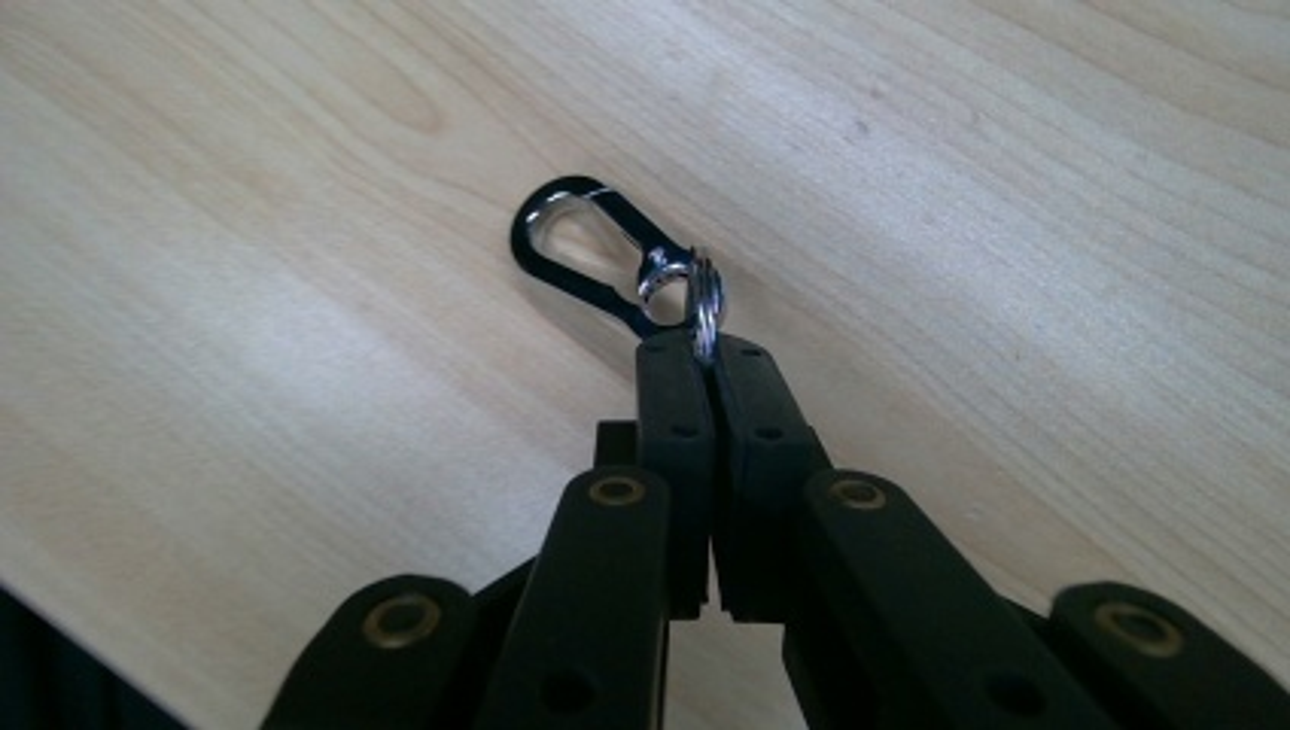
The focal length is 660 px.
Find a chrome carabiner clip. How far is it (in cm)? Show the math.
Position in the image: (570, 193)
Edges: (600, 310), (650, 222)
Apparent size = √((650 − 600)² + (310 − 222)²) = 101 px
Actual size ≈ 2.0 cm
Depth = focal length × actual size / apparent size = 660 × 2.0 / 101 = 13.1 cm
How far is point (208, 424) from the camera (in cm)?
14.0
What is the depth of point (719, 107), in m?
0.135
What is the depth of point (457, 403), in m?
0.137
